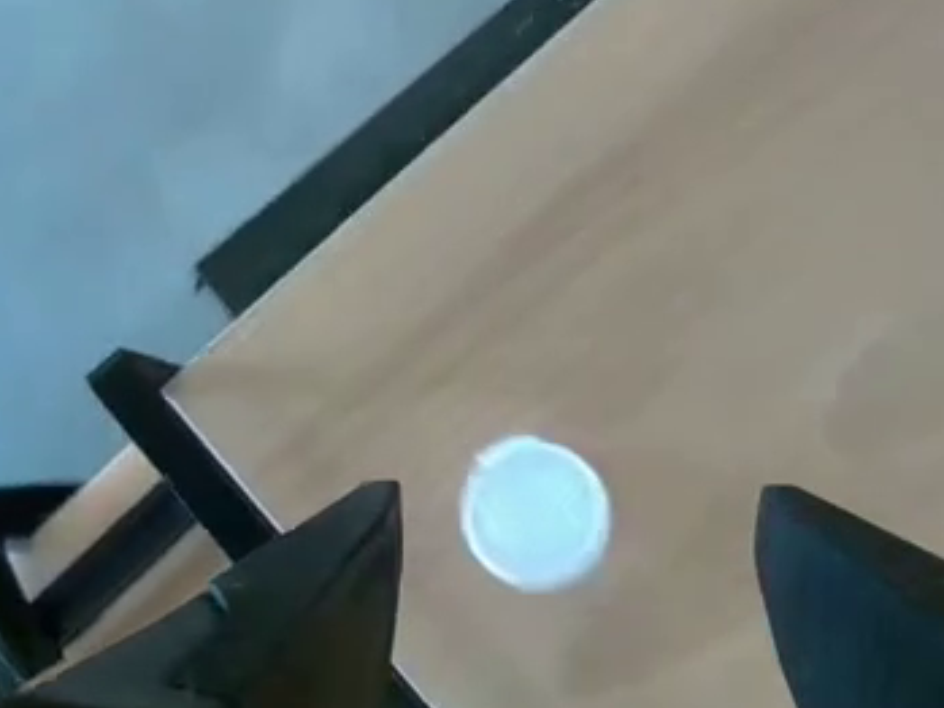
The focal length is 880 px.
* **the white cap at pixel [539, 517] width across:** 40 millimeters
